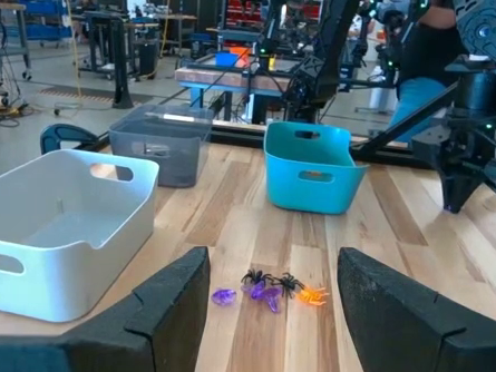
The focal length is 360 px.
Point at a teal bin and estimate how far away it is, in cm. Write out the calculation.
Position in the image: (314, 176)
Edges: (266, 163), (363, 173)
Span in the image = √((363 - 266)² + (173 - 163)²) = 98 px
Physical span ≈ 12.8 cm
Depth = focal length · physical span / span in the image = 360 · 12.8 / 98 = 47.0 cm
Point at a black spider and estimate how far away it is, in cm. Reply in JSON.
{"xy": [288, 282], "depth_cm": 37.2}
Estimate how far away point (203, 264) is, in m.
0.092
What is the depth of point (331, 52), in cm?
64.0
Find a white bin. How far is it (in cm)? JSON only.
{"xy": [37, 237], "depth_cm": 40.5}
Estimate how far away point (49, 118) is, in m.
3.797
